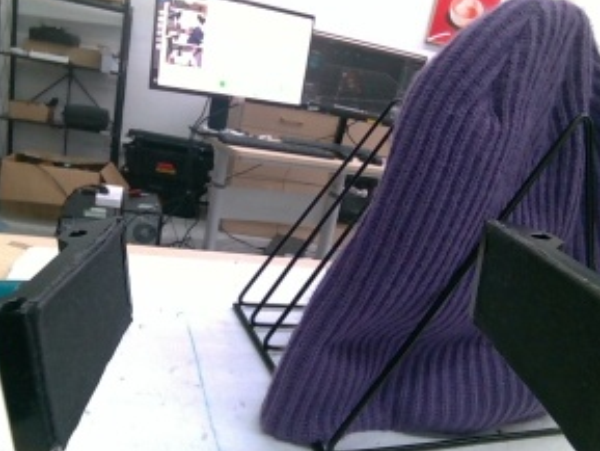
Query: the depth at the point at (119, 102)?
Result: 283.4 centimeters
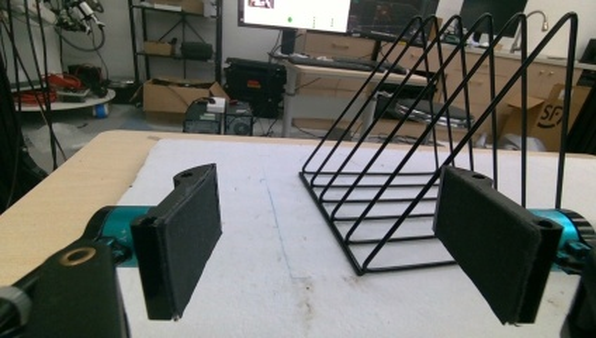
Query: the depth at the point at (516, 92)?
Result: 277.4 centimeters
